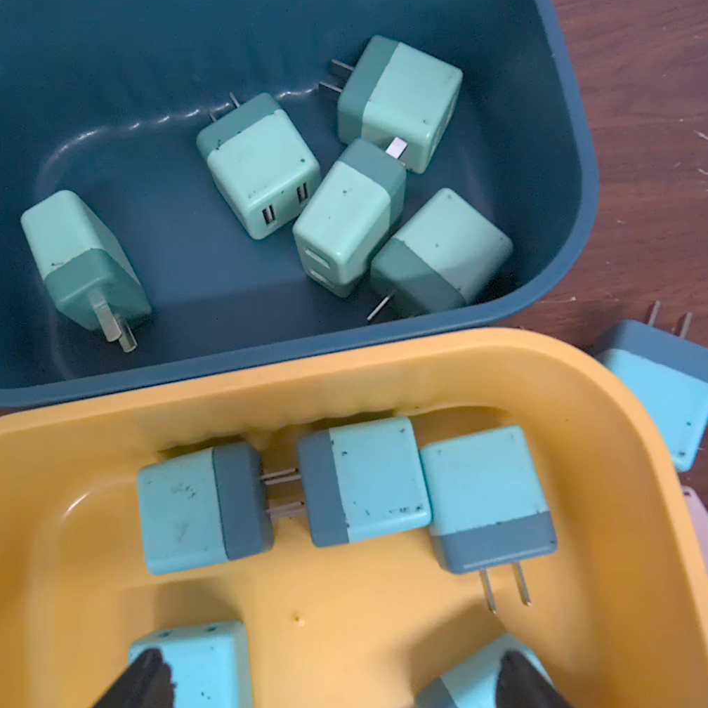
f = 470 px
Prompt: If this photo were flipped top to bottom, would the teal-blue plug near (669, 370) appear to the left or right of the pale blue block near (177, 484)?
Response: right

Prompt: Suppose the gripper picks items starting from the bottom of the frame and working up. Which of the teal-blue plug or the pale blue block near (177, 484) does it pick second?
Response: the teal-blue plug

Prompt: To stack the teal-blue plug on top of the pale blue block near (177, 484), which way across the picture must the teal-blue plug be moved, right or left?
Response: left

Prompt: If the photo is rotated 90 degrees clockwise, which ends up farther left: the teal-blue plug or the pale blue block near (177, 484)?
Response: the pale blue block

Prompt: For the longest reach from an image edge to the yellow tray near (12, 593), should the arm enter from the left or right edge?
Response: right

